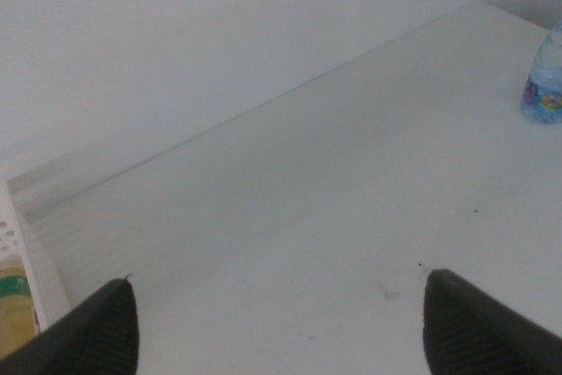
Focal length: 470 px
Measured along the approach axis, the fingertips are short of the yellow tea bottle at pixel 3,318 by 0.282 m.
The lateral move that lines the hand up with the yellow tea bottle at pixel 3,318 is 0.257 m left.
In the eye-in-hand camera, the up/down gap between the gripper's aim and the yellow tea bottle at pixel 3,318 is 0.209 m down.
